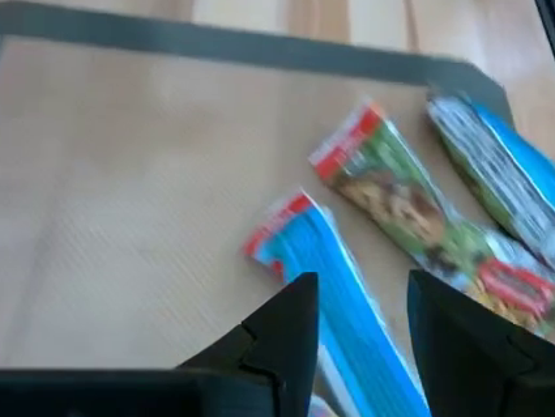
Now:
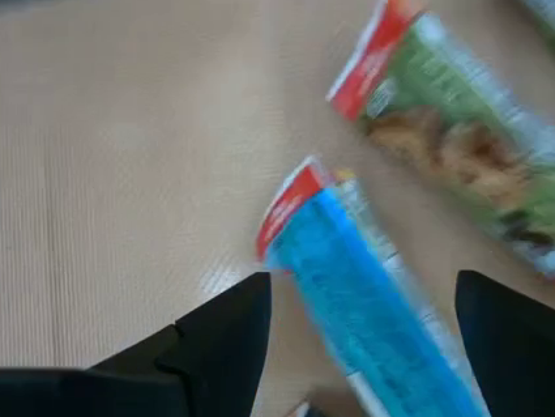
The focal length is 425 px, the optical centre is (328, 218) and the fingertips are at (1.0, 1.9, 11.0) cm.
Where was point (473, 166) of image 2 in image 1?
[413, 212]
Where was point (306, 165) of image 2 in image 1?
[300, 192]
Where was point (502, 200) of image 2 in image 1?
[428, 236]
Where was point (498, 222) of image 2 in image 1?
[424, 252]
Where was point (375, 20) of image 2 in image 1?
[356, 117]
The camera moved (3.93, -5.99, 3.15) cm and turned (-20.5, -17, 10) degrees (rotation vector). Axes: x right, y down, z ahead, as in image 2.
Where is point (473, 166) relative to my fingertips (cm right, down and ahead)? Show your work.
Match in image 1: (413, 212)
Lens distortion: small
With the camera's turn undone = (413, 212) rotated by (20.5, 17, -10) degrees = (554, 10)
Parallax in y = 10 - 166 = -156 px
Pixels from centre = 10 - 218 = -208 px
Depth = (focal length × move down - pixels from centre × move ahead) / parallax = (425 × (-5.99) - (-208) × 3.15) / (-156) = (-2545.75 - (-655.2)) / (-156) = -1890.55 / (-156) = 12.1 cm
Right of the camera = (x - centre x) × depth / focal length = (473 - 328) × 12.1 / 425 = 4.1 cm
Down from the camera = (y - centre y) × depth / focal length = (166 - 218) × 12.1 / 425 = -1.5 cm
Offset = (right, down, depth) - fingertips = (4.1, -1.5, 12.1) - (1.0, 1.9, 11.0) = (3.1, -3.4, 1.1) cm
Between the fingers? no
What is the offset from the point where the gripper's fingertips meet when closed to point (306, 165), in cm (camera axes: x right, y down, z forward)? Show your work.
Match in image 1: (300, 192)
Lens distortion: small
With the camera's turn undone = (300, 192) rotated by (20.5, 17, -10) degrees = (413, 20)
Parallax in y = 20 - 165 = -145 px
Pixels from centre = 20 - 218 = -198 px
Depth = (focal length × move down - pixels from centre × move ahead) / parallax = (425 × (-5.99) - (-198) × 3.15) / (-145) = (-2545.75 - (-623.7)) / (-145) = -1922.05 / (-145) = 13.3 cm
Right of the camera = (x - centre x) × depth / focal length = (306 - 328) × 13.3 / 425 = -0.7 cm
Down from the camera = (y - centre y) × depth / focal length = (165 - 218) × 13.3 / 425 = -1.7 cm
Offset = (right, down, depth) - fingertips = (-0.7, -1.7, 13.3) - (1.0, 1.9, 11.0) = (-1.7, -3.6, 2.3) cm
Between the fingers? no
